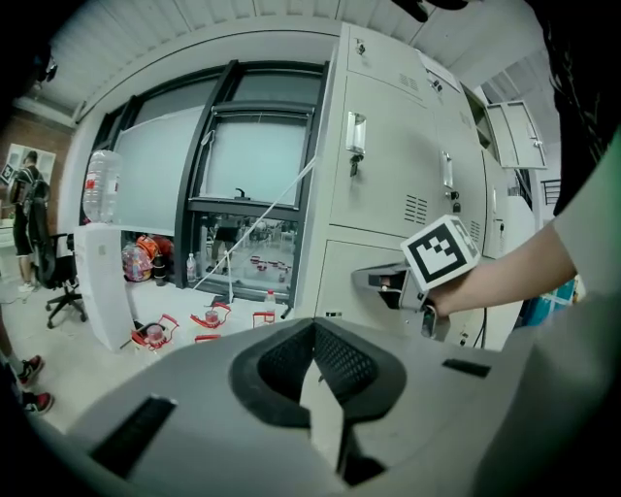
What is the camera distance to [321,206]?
0.928 ft

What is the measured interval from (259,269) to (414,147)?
1.224 metres

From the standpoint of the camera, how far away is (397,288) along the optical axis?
19.3cm

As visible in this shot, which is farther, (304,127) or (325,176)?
(304,127)

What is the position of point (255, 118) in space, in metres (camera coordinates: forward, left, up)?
(0.932, 0.451, 1.043)

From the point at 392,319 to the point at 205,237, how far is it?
4.466ft

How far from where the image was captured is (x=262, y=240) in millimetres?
1157

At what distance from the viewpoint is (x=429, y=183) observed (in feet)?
0.972

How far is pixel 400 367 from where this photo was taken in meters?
0.041

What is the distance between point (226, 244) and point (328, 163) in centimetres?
110.5

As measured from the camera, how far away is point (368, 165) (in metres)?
0.281

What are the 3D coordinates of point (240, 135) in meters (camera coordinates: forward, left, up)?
(0.940, 0.566, 0.888)

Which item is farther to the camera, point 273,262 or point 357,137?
point 273,262

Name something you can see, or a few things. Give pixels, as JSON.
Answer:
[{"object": "open door", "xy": [514, 136]}]

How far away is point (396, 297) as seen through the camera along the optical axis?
231mm

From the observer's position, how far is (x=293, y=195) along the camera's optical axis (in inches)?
39.96

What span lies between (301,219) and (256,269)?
574mm

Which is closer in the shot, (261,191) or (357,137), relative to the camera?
(357,137)
